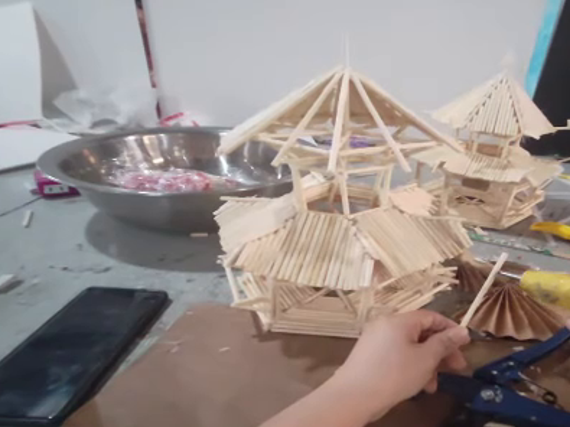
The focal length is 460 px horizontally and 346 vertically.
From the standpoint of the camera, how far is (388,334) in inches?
11.23

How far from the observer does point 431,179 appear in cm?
66.5

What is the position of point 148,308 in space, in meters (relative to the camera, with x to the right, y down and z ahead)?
(-0.117, 0.115, 0.450)

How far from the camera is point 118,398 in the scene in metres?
0.351

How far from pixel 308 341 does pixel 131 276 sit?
0.218 m

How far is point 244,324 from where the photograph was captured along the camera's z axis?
42.6cm

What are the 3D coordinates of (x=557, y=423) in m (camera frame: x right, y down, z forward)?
(0.181, 0.188, 0.269)

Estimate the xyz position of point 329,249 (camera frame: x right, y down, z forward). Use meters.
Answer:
(0.036, 0.038, 0.358)

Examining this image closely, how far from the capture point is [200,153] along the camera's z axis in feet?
2.264

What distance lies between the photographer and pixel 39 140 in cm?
97.0

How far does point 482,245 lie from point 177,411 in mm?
401

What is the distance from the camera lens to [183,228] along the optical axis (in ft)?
1.962

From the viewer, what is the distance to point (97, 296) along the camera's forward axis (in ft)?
1.545

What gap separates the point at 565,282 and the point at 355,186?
23.2cm

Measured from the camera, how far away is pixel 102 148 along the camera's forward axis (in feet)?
2.081
